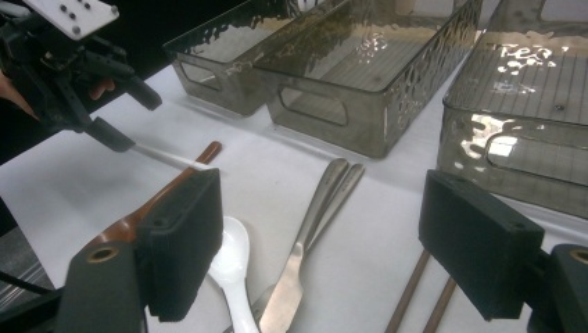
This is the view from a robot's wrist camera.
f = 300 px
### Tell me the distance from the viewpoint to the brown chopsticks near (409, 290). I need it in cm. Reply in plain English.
In this image, the depth of the brown chopsticks near (409, 290) is roughly 20.1 centimetres.

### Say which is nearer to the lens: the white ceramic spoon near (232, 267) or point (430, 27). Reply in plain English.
Checking the white ceramic spoon near (232, 267) against point (430, 27), the one with less depth is the white ceramic spoon near (232, 267).

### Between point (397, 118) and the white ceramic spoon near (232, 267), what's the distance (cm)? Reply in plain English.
Straight-line distance, point (397, 118) to the white ceramic spoon near (232, 267): 19.3 centimetres.

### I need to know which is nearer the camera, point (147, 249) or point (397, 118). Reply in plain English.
In the comparison between point (147, 249) and point (397, 118), the closer to the camera is point (147, 249).

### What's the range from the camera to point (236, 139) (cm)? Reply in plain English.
Judging by eye, point (236, 139) is 36.2 centimetres from the camera.

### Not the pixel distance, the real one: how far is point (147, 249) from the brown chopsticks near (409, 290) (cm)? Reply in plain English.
Point (147, 249) and the brown chopsticks near (409, 290) are 18.7 centimetres apart.

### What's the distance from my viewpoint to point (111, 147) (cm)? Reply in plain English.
The camera sees point (111, 147) at a depth of 30.3 centimetres.

